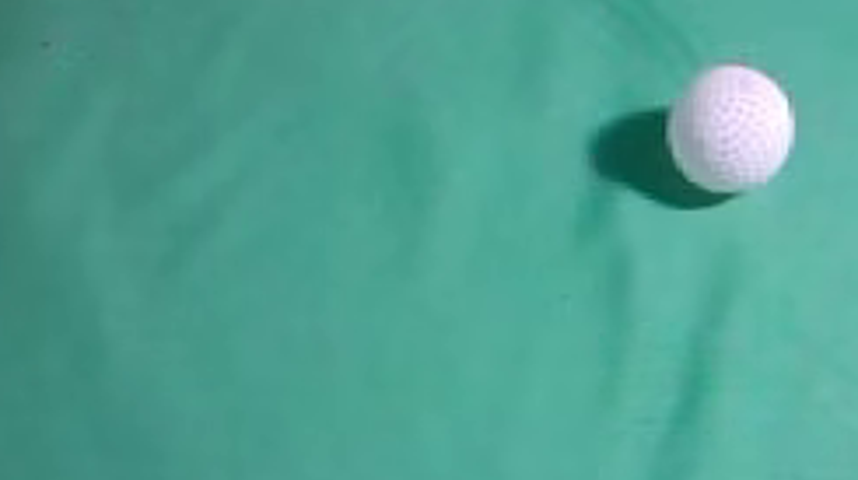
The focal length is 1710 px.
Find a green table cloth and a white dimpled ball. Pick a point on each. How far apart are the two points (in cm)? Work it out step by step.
Green table cloth: at (134, 418), depth ~ 52.5 cm
White dimpled ball: at (733, 113), depth ~ 54.3 cm
Gap across the image ~ 20.8 cm
Depth gap = 54.3 - 52.5 = 1.8 cm
Total distance = sqrt(gap across the image**2 + depth gap**2) = sqrt(20.8**2 + 1.8**2) = 20.9 cm
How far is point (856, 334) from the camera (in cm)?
54.9
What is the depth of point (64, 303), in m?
0.547
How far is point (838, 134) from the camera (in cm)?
59.4
